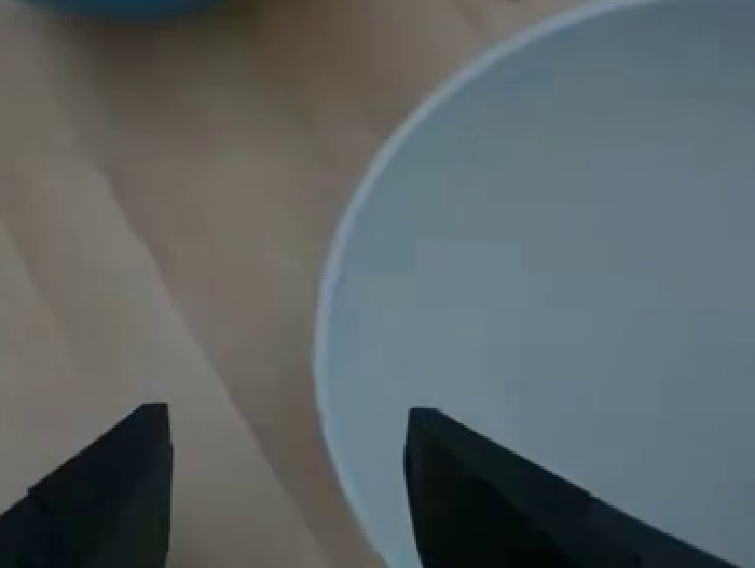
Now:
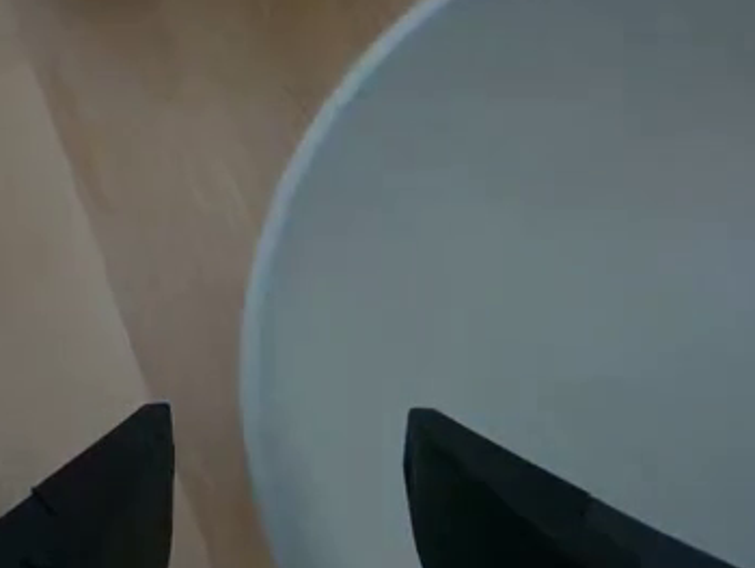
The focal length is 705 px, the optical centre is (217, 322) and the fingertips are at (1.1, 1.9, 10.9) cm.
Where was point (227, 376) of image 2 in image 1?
[307, 404]
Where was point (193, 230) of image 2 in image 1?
[259, 289]
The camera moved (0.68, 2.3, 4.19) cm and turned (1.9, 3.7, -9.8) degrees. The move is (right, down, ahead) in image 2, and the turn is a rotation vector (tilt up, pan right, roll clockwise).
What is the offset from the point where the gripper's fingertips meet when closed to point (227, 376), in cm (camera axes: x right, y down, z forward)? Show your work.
In image 1: (307, 404)
Lens distortion: small
Corrected for the turn = (307, 404) rotated by (-1.9, -3.7, 9.8) degrees = (244, 437)
Disparity in y = 437 - 376 = 61 px
Pixels from centre = 437 - 322 = 115 px
Depth = (focal length * move down - pixels from centre * move ahead) / disparity = (705 * 2.3 - 115 * 4.19) / 61 = (1621.5 - 481.85) / 61 = 1139.65 / 61 = 18.7 cm
Right of the camera = (x - centre x) * depth / focal length = (227 - 217) * 18.7 / 705 = 0.3 cm
Down from the camera = (y - centre y) * depth / focal length = (376 - 322) * 18.7 / 705 = 1.4 cm
Offset = (right, down, depth) - fingertips = (0.3, 1.4, 18.7) - (1.1, 1.9, 10.9) = (-0.8, -0.5, 7.8) cm
Between the fingers? no
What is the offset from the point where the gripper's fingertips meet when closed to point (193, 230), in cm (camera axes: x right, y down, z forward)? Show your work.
In image 1: (259, 289)
Lens distortion: small
Corrected for the turn = (259, 289) rotated by (-1.9, -3.7, 9.8) degrees = (217, 316)
Disparity in y = 316 - 230 = 86 px
Pixels from centre = 316 - 322 = -6 px
Depth = (focal length * move down - pixels from centre * move ahead) / disparity = (705 * 2.3 - (-6) * 4.19) / 86 = (1621.5 - (-25.14)) / 86 = 1646.64 / 86 = 19.1 cm
Right of the camera = (x - centre x) * depth / focal length = (193 - 217) * 19.1 / 705 = -0.7 cm
Down from the camera = (y - centre y) * depth / focal length = (230 - 322) * 19.1 / 705 = -2.5 cm
Offset = (right, down, depth) - fingertips = (-0.7, -2.5, 19.1) - (1.1, 1.9, 10.9) = (-1.8, -4.4, 8.2) cm
Between the fingers? no
